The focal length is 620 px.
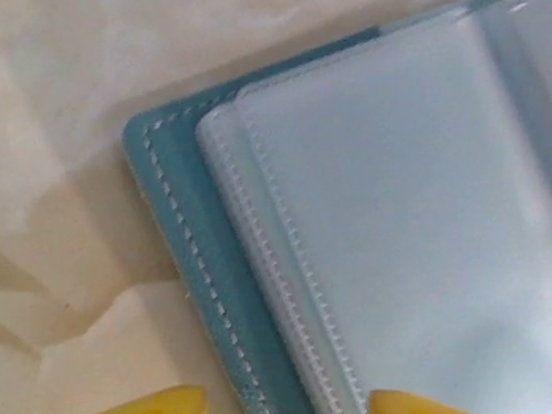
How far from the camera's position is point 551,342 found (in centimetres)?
12.9

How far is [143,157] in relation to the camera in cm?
11.2

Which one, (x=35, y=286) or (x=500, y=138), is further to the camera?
(x=500, y=138)

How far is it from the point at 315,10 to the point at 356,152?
3.5 centimetres

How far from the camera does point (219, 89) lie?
0.12 m

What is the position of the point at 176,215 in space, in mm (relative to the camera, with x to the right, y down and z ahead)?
(-18, 2, 112)

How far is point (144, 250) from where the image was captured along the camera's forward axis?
0.377ft

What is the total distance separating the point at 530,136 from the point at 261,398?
0.08 metres

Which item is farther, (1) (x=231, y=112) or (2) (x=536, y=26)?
(2) (x=536, y=26)

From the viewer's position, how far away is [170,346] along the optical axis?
11.4cm

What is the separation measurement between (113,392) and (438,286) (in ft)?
0.21

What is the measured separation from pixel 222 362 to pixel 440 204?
5.3 centimetres

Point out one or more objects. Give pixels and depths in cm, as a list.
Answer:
- open card holder (419, 267): 12.1 cm

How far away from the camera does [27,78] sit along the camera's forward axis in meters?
0.11

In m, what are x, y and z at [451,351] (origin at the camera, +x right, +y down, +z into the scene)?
(0.034, 0.028, 0.121)

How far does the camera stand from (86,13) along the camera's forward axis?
11.7 cm

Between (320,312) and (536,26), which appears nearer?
(320,312)

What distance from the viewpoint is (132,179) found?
116mm
